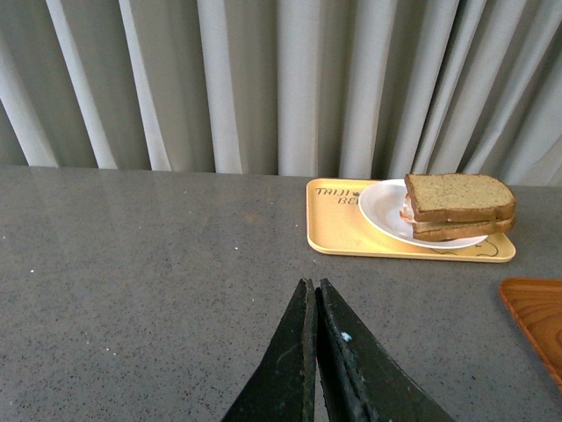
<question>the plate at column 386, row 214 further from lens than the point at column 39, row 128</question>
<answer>No.</answer>
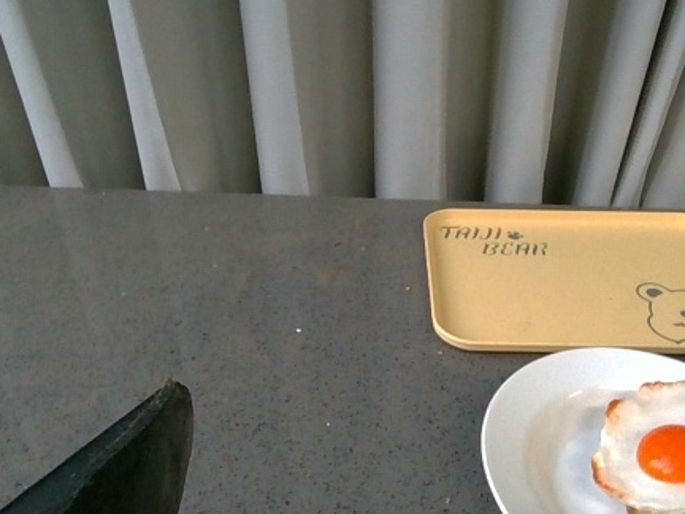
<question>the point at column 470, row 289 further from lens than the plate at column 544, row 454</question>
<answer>Yes.</answer>
